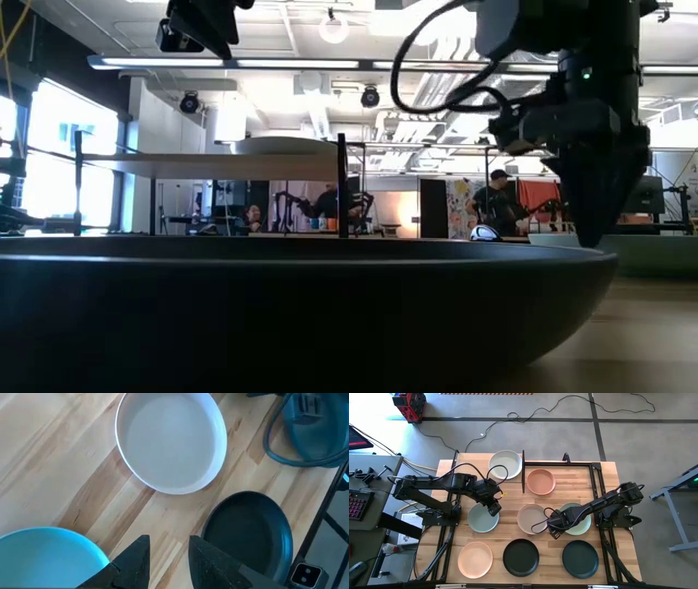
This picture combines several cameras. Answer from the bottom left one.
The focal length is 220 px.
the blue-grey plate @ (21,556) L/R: Left.
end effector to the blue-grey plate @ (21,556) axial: 13.9 centimetres.
